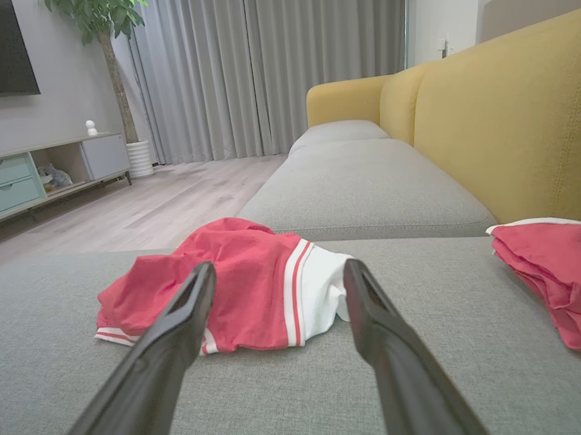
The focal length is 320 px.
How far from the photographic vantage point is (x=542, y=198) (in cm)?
54.6

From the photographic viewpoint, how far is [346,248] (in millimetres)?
435

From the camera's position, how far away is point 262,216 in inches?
27.02

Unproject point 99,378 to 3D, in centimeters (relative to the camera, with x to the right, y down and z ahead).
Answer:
(-15.6, 13.1, 23.9)

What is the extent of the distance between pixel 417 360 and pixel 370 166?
896 millimetres

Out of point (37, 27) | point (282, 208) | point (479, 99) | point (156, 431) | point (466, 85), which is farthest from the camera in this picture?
point (37, 27)

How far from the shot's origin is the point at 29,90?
7.400 ft

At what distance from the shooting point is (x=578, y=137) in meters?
0.487

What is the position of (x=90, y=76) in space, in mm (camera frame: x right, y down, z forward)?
(-1880, -1333, 2970)

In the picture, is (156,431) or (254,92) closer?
(156,431)

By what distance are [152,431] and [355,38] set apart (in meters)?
3.747

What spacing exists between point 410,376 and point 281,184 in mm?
826

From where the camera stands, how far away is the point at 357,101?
2.644m

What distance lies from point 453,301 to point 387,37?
3.554 meters

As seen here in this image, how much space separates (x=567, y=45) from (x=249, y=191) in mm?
1901

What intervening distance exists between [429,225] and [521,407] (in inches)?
16.94

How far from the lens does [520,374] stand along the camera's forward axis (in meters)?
0.212

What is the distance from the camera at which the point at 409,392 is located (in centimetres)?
6.1

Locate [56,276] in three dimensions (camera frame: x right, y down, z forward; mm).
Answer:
(-345, 86, 440)

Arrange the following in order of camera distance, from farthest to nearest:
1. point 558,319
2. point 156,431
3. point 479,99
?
point 479,99, point 558,319, point 156,431

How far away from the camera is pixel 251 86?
11.676ft

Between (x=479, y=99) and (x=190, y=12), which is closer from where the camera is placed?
(x=479, y=99)

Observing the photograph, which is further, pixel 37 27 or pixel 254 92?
pixel 254 92
